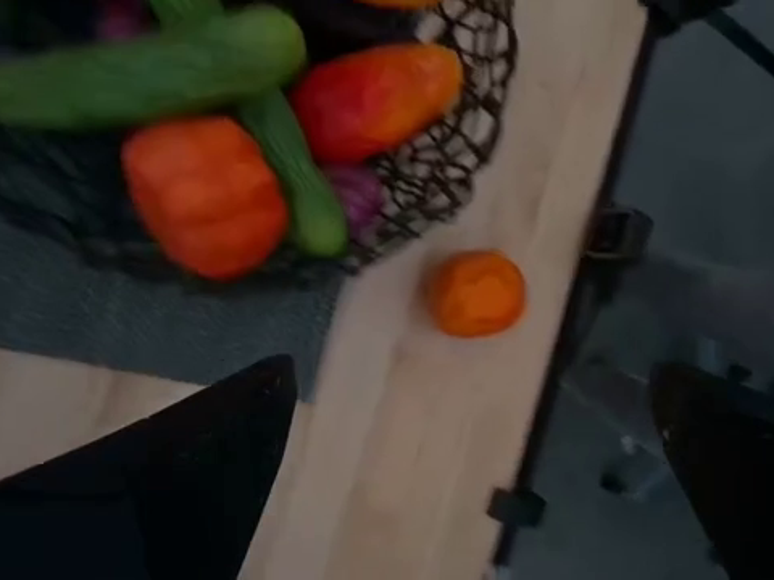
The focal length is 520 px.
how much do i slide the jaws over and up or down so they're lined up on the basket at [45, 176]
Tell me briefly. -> It needs 225 mm to the left and 20 mm up.
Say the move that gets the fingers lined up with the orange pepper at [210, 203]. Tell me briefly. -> Correction is 105 mm to the left and 17 mm up.
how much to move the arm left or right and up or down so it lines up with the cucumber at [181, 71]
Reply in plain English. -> 120 mm to the left and 70 mm up to line up with the cucumber at [181, 71].
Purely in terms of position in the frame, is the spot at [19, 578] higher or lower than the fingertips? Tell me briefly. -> The spot at [19, 578] is lower in the frame.
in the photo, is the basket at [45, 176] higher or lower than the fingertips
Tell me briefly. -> The basket at [45, 176] is higher in the photo.
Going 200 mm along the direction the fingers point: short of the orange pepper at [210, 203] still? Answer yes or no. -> no
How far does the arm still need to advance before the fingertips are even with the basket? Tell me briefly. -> 193 mm forward.
